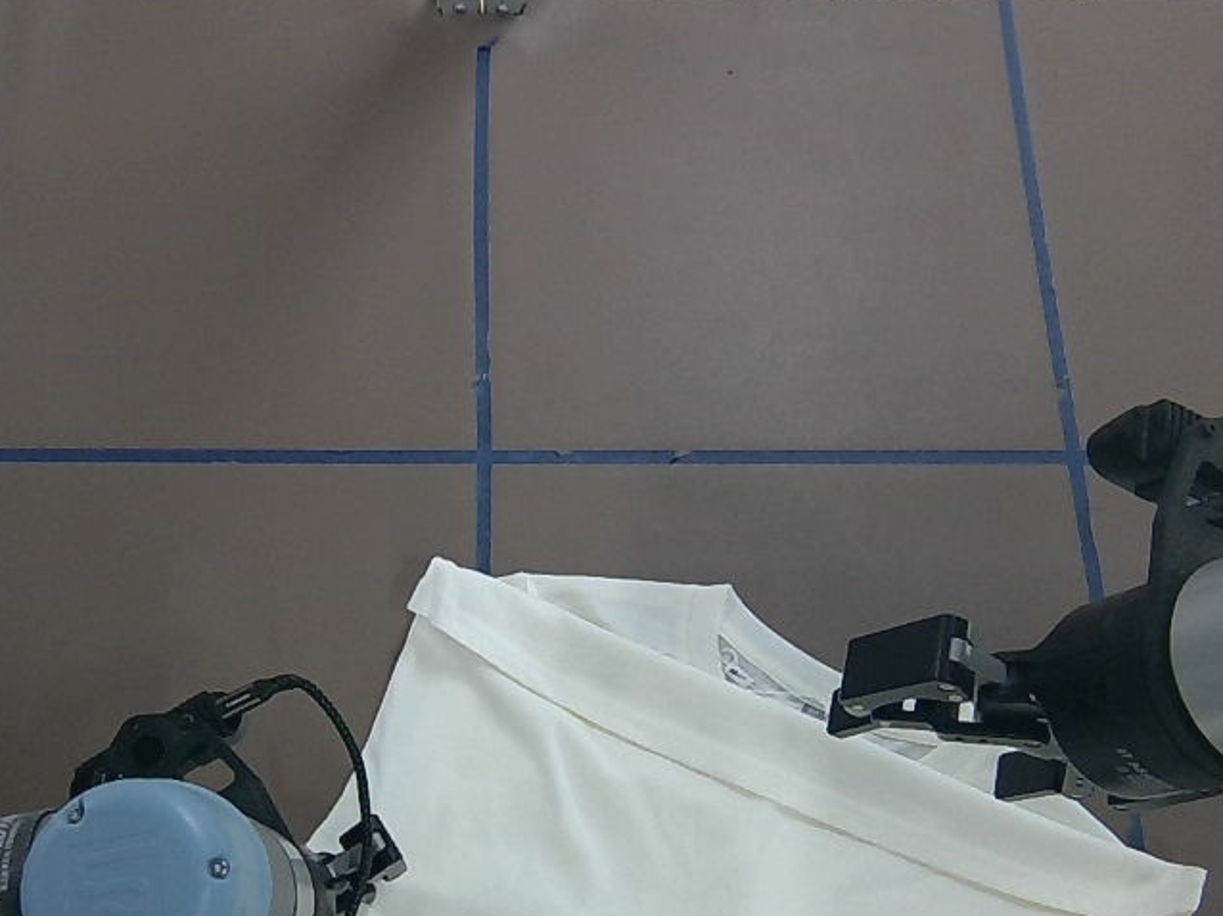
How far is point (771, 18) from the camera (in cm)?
103.4
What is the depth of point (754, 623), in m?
0.857
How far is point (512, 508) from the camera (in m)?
0.888
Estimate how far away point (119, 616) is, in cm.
85.9
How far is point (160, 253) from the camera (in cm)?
95.5
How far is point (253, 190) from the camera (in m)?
0.977
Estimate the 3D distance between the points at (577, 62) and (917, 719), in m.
0.678
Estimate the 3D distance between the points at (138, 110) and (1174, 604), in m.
0.832
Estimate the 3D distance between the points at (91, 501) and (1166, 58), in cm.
86.6
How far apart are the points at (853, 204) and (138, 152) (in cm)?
52.4
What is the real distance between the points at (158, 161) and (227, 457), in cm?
24.9
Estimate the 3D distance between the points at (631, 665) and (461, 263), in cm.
32.7
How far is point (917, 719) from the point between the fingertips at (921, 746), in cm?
6.9
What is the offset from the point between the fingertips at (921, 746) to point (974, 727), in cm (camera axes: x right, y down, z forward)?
-0.4, -1.5, -8.2
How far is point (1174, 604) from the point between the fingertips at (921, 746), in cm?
18.0
